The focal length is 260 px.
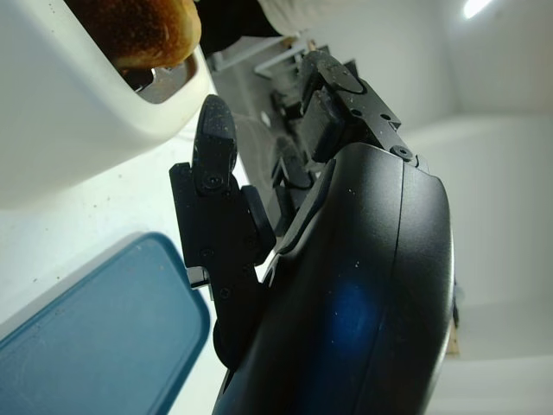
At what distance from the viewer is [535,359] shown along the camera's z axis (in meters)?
2.518

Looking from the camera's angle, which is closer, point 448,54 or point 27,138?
point 27,138

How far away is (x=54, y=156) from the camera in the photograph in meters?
0.139

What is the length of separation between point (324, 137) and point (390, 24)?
151.59 inches

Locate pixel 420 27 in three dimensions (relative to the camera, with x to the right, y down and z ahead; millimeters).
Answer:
(1763, -2020, 2942)

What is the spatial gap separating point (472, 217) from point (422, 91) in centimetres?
161.4

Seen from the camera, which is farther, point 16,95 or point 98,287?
point 98,287

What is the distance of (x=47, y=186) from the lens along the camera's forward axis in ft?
0.546

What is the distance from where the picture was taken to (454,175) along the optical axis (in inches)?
118.60

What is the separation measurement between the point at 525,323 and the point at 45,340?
165.43 inches

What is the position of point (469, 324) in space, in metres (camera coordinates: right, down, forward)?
(2.494, 1.493, 3.148)

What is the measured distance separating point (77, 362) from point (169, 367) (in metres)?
0.105

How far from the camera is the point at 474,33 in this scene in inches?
106.27

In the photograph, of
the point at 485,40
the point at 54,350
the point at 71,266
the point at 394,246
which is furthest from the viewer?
the point at 485,40

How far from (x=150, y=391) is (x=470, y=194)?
145.49 inches

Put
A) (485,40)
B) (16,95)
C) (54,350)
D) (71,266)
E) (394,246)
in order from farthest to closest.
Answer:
(485,40)
(71,266)
(54,350)
(16,95)
(394,246)

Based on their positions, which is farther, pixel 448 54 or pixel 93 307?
pixel 448 54

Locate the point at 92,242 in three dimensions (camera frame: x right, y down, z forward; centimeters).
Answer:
(-16.2, 3.6, 24.0)

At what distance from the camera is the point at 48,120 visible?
0.395ft

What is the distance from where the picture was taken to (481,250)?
3037 millimetres

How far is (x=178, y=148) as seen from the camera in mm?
386

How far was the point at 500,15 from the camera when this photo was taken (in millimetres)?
2434
